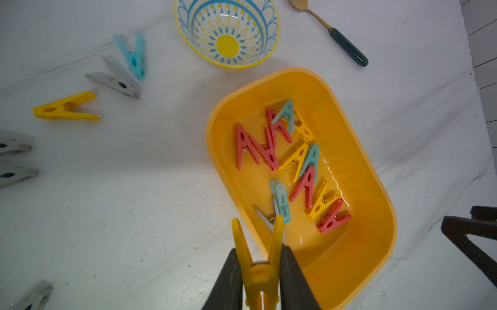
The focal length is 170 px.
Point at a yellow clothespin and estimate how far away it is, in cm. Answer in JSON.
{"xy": [59, 109], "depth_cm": 18.8}
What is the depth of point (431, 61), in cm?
35.0
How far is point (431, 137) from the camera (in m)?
0.328
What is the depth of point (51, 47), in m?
0.200
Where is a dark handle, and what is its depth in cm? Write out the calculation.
Location: (352, 51)
Endpoints: (331, 30), (366, 65)
Size in pixels = sqrt((366 - 331)^2 + (65 - 30)^2) = 49 px
Real size ≈ 8.0 cm
Distance from the camera = focal length * real size / size in pixels = 170 * 8.0 / 49 = 27.8 cm
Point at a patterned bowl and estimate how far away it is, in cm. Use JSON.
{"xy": [230, 30], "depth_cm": 25.1}
